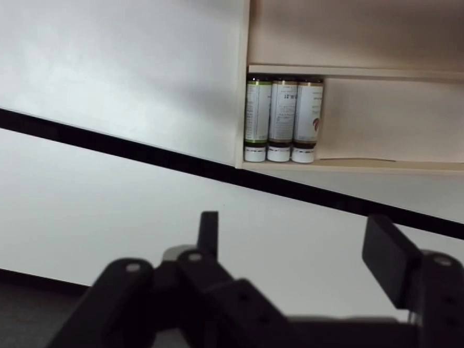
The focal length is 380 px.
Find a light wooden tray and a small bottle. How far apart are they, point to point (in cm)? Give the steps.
Light wooden tray: pixel (435, 66), depth ≈ 37.0 cm
Small bottle: pixel (312, 87), depth ≈ 34.6 cm
Offset across the image ≈ 12.6 cm
Depth offset = 37.0 − 34.6 = 2.4 cm
Total distance = √(offset across the image² + depth offset²) = √(12.6² + 2.4²) = 12.8 cm
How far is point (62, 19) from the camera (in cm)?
34.0
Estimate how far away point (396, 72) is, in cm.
35.8
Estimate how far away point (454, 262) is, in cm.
12.3
